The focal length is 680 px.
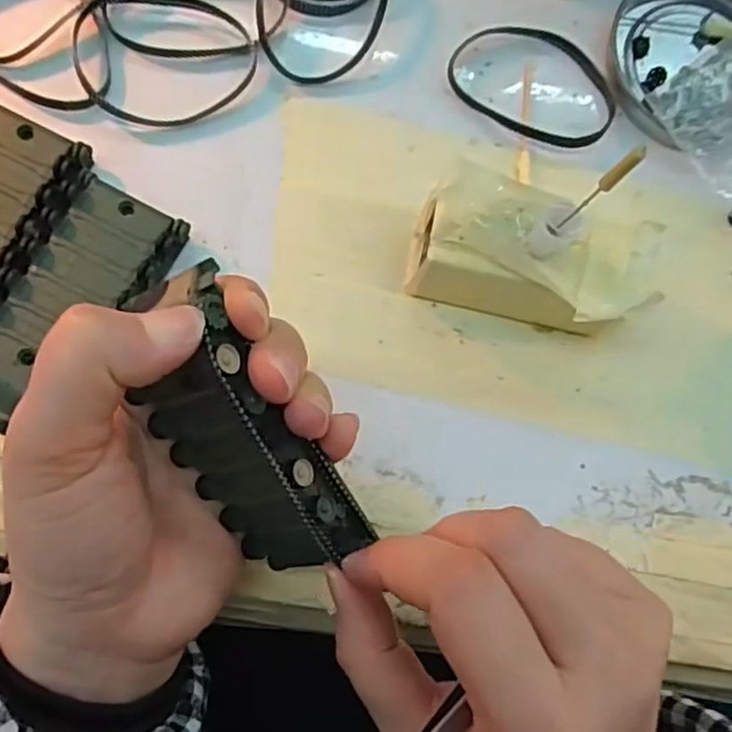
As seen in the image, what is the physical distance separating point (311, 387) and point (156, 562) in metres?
0.07

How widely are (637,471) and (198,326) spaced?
18.5 cm

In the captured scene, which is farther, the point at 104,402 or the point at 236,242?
the point at 236,242

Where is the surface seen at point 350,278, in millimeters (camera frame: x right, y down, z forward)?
(-7, -31, 273)

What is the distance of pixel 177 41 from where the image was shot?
0.29 meters

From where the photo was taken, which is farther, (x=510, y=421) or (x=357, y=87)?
(x=357, y=87)

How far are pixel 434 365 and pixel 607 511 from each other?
3.46 inches

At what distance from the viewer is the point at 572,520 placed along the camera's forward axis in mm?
259

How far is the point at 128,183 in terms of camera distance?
27.1 centimetres

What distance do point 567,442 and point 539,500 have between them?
25 millimetres

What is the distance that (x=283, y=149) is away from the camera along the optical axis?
285mm

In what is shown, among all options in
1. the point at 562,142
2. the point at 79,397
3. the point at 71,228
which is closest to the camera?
the point at 79,397

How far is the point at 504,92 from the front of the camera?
306 mm

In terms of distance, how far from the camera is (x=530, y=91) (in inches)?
12.09

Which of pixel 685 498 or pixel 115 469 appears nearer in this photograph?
pixel 115 469

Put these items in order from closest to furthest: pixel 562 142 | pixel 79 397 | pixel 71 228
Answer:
pixel 79 397 → pixel 71 228 → pixel 562 142

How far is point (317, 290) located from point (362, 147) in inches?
2.56

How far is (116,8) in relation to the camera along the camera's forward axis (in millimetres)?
289

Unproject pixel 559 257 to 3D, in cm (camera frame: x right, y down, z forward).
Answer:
(6.7, -3.5, 25.2)

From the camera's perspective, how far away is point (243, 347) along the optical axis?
0.18 meters

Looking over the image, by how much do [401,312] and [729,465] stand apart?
0.14m

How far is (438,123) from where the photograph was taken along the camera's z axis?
0.985 feet

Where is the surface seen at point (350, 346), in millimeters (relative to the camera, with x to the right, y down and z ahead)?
(-6, -5, 266)
